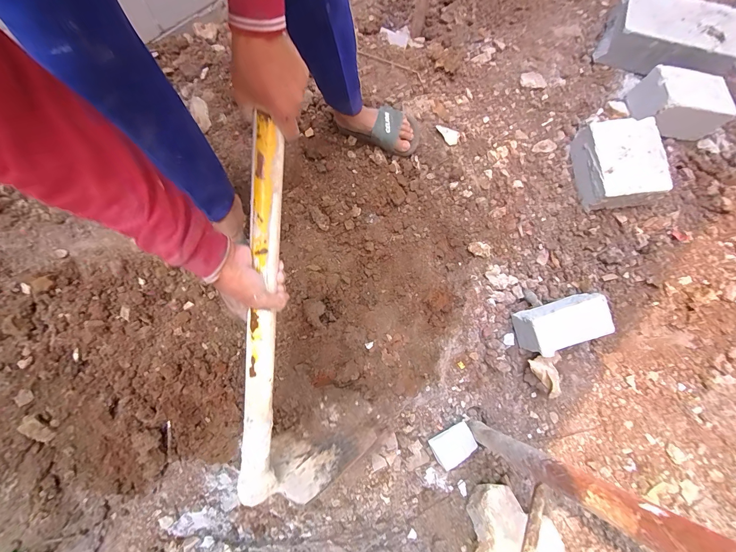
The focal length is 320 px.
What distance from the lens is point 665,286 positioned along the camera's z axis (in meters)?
0.801

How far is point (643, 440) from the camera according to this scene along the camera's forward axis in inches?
32.01

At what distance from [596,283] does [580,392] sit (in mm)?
297

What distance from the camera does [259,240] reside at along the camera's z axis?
1.464ft

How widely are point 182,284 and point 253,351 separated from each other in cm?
50.6

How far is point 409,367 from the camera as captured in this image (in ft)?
2.496

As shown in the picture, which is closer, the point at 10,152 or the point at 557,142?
the point at 10,152

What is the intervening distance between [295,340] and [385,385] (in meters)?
0.245

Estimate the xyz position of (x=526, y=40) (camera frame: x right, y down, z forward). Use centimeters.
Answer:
(51.5, -76.8, 103.7)

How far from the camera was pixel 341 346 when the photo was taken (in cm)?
77.7

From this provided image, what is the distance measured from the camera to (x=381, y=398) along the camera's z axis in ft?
2.332

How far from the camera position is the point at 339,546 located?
0.718 metres

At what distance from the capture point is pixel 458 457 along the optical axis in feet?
2.489

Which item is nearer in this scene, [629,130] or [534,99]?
[629,130]

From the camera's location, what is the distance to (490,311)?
0.857 m

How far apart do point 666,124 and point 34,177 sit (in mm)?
1236

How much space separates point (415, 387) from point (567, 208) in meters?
0.630

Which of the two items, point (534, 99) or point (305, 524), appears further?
point (534, 99)

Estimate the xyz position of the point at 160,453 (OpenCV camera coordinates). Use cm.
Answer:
(-47.8, 41.0, 73.3)

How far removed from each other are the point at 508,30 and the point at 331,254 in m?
1.039

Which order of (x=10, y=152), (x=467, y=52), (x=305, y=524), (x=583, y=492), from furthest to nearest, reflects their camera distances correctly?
(x=467, y=52) → (x=305, y=524) → (x=583, y=492) → (x=10, y=152)

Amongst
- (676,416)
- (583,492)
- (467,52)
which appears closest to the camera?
(583,492)

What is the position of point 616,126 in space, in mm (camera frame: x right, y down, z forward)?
(631, -381, 809)
